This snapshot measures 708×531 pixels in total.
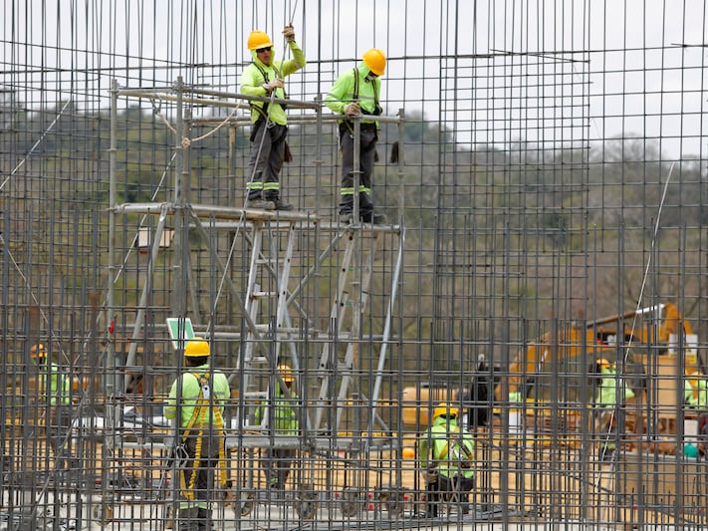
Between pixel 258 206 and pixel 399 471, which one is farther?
pixel 258 206

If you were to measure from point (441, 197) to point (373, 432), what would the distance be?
10.2 m

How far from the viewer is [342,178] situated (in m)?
23.0

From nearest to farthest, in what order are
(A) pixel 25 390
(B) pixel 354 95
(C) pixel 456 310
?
(A) pixel 25 390
(B) pixel 354 95
(C) pixel 456 310

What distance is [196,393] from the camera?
18.4 m

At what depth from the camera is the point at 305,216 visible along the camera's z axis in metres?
20.4

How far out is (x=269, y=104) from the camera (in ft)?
70.7

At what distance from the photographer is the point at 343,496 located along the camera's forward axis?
17360mm

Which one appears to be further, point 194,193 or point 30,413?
point 194,193

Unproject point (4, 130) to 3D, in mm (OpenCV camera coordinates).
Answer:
(-3885, -1505, 26396)

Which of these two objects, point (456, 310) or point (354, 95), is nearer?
point (354, 95)

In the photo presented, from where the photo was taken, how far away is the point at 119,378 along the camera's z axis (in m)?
18.6

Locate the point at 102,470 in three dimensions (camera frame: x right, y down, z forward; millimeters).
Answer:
(-1666, 1357, 15704)

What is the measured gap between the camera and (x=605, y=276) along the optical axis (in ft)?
219

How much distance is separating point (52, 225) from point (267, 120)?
6419 mm

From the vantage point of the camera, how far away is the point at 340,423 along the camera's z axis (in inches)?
936

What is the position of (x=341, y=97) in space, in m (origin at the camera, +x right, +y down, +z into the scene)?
(-0.13, -1.63, 22.92)

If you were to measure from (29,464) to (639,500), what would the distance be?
623 cm

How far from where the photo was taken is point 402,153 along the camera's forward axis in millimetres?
22060

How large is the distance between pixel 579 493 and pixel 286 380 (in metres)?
8.44

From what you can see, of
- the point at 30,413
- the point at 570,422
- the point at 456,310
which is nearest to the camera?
the point at 30,413

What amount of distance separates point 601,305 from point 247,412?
42.3 meters

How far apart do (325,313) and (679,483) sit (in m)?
28.6
